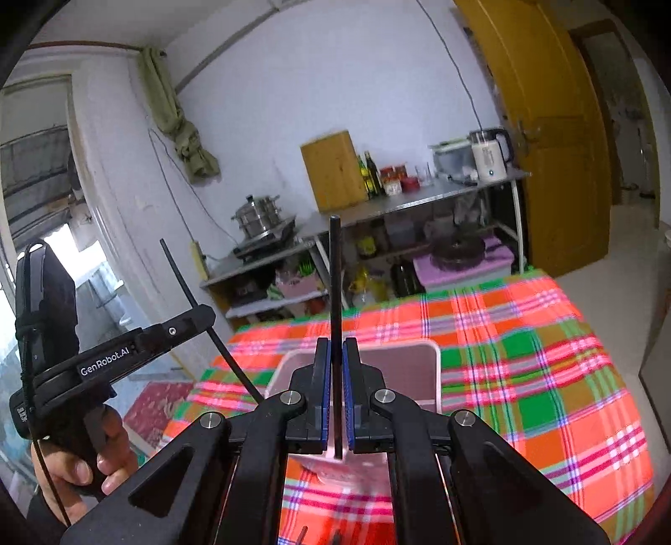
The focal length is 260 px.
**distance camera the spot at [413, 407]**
approx. 0.069 m

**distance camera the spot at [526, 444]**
approx. 0.172 m

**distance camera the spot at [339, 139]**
approx. 1.331 m

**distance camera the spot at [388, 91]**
approx. 1.182 m

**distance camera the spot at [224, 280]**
approx. 1.513 m

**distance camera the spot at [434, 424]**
approx. 0.064 m

